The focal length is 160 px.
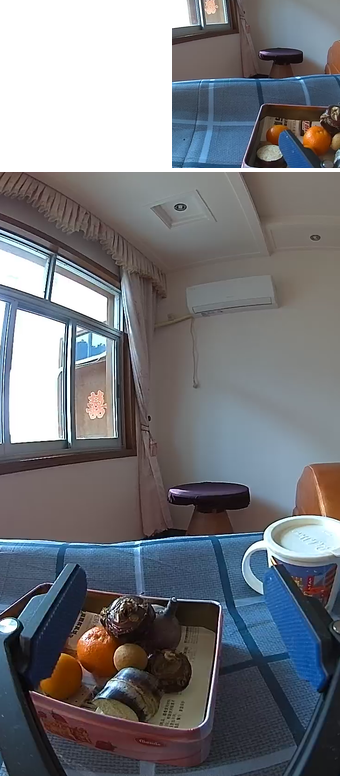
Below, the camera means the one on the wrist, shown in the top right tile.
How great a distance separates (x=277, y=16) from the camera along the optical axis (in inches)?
91.04

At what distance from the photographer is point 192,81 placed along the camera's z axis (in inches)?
13.73

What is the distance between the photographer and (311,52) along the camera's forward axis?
7.655 feet

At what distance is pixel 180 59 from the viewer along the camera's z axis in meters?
1.343

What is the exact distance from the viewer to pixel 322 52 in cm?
226.9

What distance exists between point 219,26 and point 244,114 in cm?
188.9

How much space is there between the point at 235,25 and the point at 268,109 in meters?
2.144

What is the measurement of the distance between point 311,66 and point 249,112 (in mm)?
2304

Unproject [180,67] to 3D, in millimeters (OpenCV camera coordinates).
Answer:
(-698, -162, 1352)

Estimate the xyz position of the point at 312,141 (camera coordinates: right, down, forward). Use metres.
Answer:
(0.086, 0.081, 0.210)

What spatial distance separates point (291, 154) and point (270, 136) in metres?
0.141

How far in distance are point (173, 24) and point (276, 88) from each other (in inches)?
55.82

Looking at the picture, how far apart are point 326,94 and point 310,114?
0.319 feet

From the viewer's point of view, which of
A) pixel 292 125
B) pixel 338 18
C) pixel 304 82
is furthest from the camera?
pixel 338 18

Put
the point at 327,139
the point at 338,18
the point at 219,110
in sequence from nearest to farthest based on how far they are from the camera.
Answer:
1. the point at 327,139
2. the point at 219,110
3. the point at 338,18

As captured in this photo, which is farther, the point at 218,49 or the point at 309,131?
the point at 218,49

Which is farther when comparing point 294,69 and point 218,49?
point 294,69

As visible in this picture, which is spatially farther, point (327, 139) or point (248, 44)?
point (248, 44)

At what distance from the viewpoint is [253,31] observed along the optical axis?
250.7 centimetres

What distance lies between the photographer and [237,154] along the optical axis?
0.738 ft

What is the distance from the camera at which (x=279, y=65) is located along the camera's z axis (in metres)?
2.028

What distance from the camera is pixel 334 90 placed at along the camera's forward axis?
1.152 feet

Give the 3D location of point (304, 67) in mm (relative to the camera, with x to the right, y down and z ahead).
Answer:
(783, -250, 2460)
